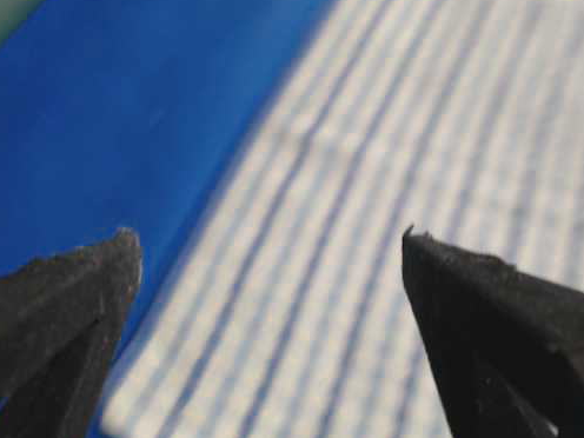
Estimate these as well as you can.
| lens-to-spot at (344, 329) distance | 0.298 m |
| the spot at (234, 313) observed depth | 0.302 m |
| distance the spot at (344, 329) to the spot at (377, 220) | 0.057 m |
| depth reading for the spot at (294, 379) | 0.285 m |
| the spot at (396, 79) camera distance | 0.387 m |
